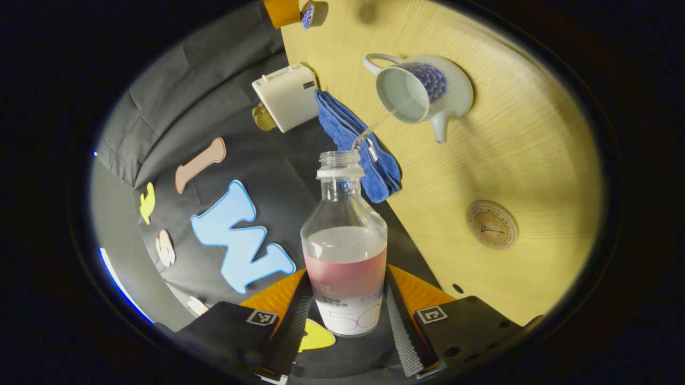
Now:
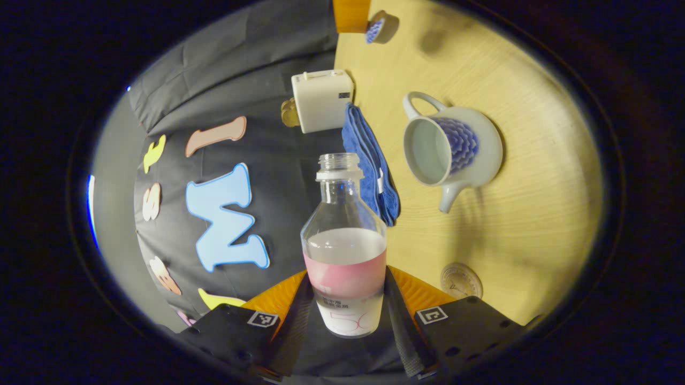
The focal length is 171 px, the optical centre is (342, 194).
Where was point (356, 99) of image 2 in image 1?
[321, 84]
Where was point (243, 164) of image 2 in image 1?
[236, 181]
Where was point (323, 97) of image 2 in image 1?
[289, 92]
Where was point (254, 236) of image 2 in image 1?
[271, 245]
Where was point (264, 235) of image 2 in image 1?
[280, 241]
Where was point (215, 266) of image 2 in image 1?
[246, 287]
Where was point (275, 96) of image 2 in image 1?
[242, 108]
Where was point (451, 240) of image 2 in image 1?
[462, 179]
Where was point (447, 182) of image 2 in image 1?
[431, 113]
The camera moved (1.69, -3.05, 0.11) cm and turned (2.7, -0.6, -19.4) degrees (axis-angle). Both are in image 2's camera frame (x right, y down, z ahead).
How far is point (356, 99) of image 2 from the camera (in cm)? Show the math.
In image 1: (321, 84)
Lens distortion: too large to triangulate
Depth: about 41.2 cm
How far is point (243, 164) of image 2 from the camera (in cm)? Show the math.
In image 1: (236, 181)
Lens distortion: too large to triangulate
Depth: about 50.0 cm
